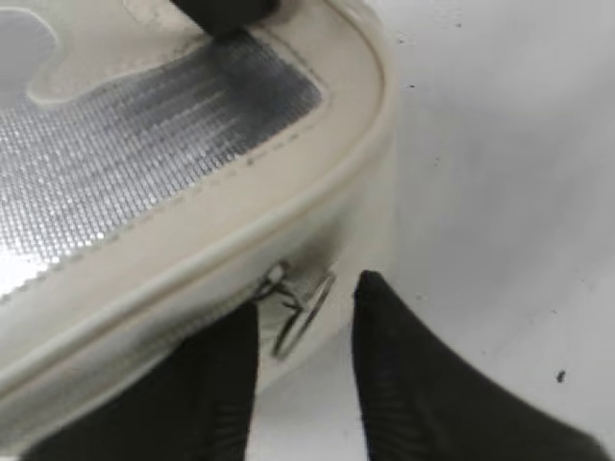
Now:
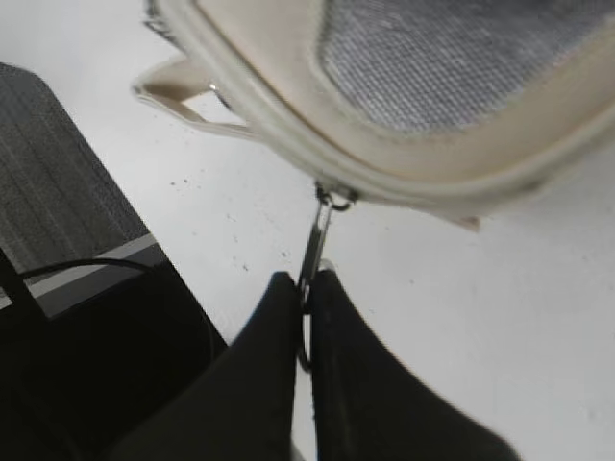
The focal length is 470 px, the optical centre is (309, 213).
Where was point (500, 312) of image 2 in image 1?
out of view
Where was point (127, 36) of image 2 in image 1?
out of view
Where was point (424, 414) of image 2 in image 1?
on the gripper
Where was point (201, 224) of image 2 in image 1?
out of view
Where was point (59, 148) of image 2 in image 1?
out of view
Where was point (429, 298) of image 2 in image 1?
out of view
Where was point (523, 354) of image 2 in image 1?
out of view
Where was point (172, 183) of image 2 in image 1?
out of view
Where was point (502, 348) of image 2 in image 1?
out of view
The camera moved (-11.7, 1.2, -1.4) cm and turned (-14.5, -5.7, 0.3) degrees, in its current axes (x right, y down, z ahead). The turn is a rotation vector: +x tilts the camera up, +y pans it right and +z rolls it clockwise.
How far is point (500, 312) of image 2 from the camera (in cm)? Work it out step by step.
Match in image 1: out of view, so can't triangulate
Estimated depth ≈ 22.1 cm
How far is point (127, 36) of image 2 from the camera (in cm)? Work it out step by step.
Match in image 1: out of view, so can't triangulate
Estimated depth ≈ 30.2 cm
